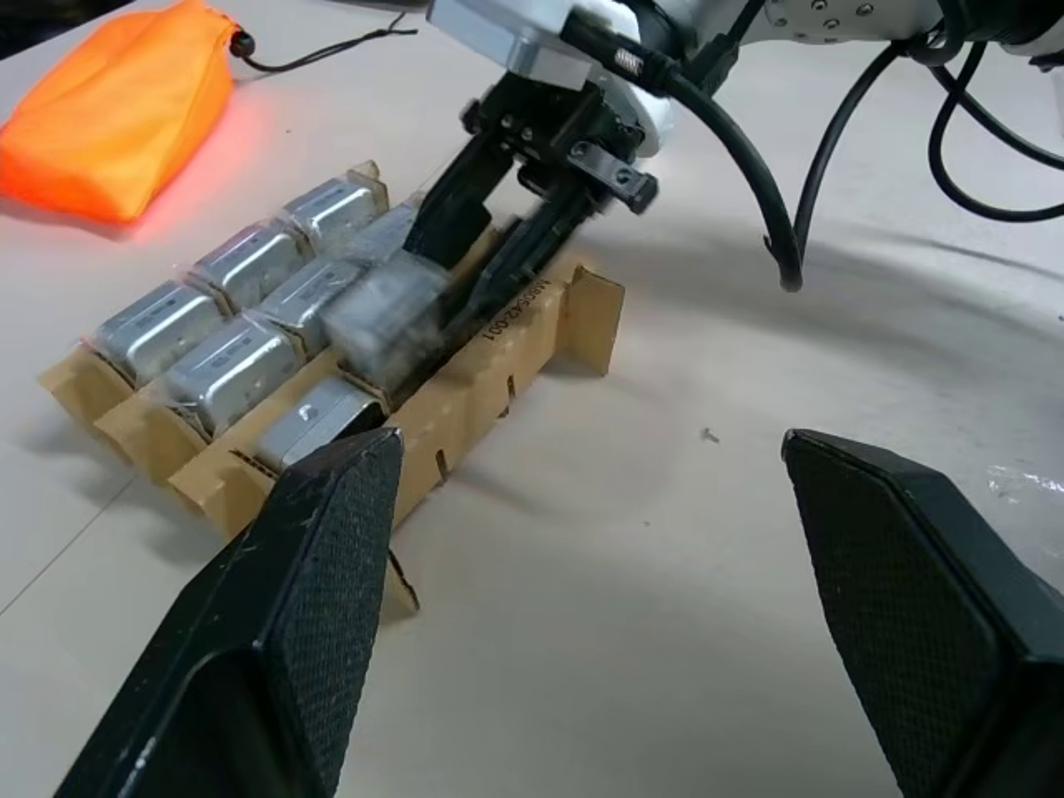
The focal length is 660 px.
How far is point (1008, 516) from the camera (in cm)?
24.7
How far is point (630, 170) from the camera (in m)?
0.21
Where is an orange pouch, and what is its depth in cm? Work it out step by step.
Position in the image: (112, 123)
Edge pixels: (64, 60), (182, 165)
Apparent span = √((182 - 64)² + (165 - 60)²) = 158 px
Actual span ≈ 9.5 cm
Distance = focal length × actual span / apparent span = 660 × 9.5 / 158 = 39.7 cm
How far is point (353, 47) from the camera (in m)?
0.52
